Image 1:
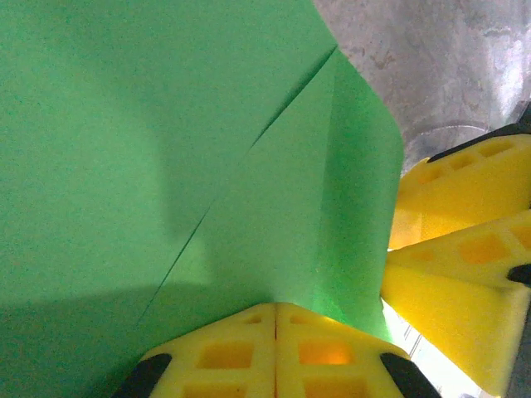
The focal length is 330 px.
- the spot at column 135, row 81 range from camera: 54 mm
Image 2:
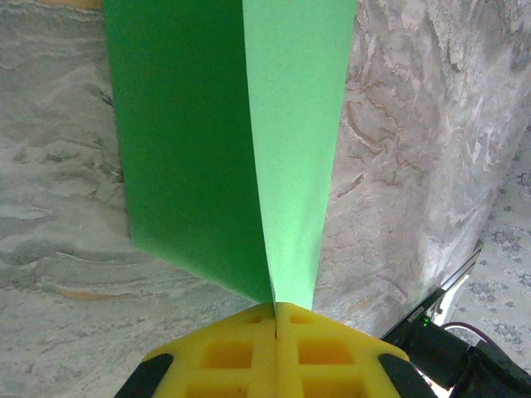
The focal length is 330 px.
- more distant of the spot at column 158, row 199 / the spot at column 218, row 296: the spot at column 218, row 296
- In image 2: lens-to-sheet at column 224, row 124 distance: 65 mm
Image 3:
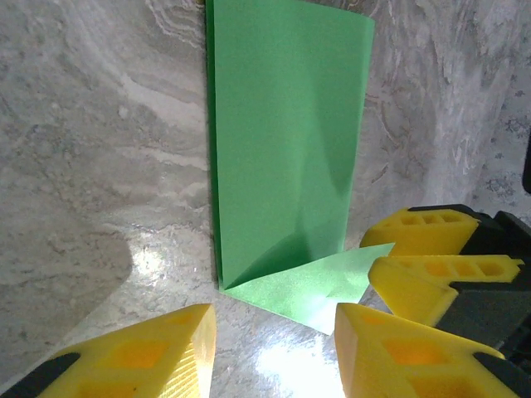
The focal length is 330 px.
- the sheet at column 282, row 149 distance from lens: 131 mm
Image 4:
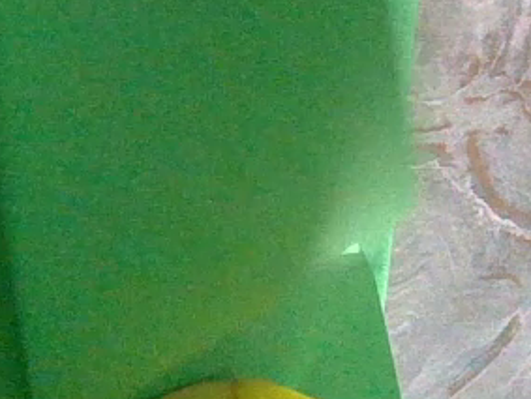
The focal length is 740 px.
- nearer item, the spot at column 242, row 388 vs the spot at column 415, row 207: the spot at column 242, row 388
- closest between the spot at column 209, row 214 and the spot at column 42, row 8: the spot at column 42, row 8
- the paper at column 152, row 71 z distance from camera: 70 mm
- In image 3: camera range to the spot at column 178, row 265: 108 mm
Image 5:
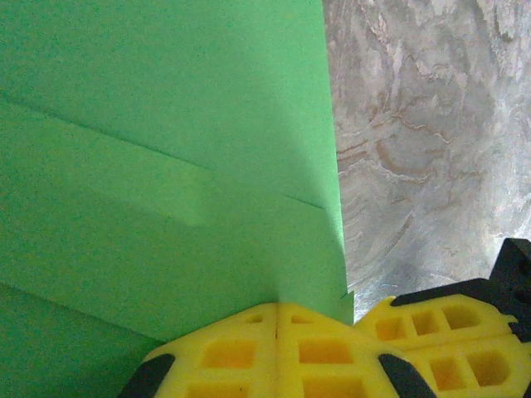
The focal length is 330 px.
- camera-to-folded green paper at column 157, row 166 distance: 59 mm
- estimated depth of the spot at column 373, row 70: 97 mm
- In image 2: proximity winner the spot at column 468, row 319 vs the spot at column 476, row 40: the spot at column 476, row 40
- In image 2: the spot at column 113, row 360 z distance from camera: 113 mm
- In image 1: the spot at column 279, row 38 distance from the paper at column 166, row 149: 37 mm
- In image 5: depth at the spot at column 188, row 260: 67 mm
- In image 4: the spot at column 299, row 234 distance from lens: 93 mm
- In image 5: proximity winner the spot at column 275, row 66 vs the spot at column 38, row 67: the spot at column 38, row 67
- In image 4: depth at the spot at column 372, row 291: 109 mm
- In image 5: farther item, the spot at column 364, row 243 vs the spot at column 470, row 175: the spot at column 470, row 175
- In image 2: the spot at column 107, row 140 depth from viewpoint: 85 mm
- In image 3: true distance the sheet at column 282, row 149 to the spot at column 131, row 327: 84 mm
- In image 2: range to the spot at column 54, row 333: 94 mm
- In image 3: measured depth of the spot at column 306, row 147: 143 mm
